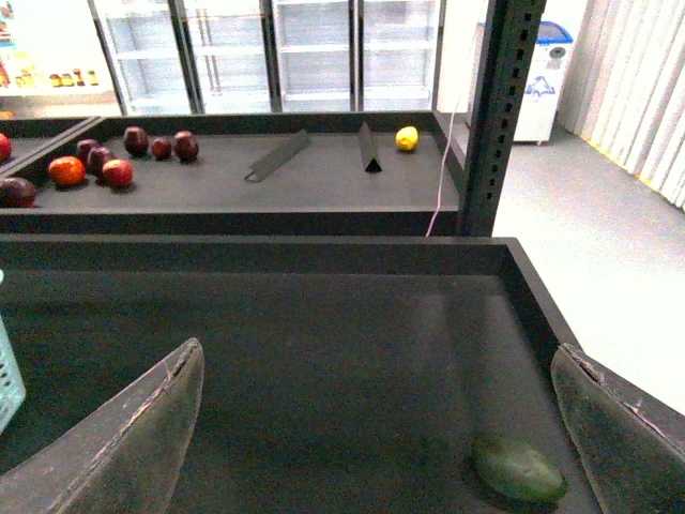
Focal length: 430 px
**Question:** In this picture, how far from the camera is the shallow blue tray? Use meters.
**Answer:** Not in view

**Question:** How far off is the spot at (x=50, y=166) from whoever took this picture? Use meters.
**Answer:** 1.178 m

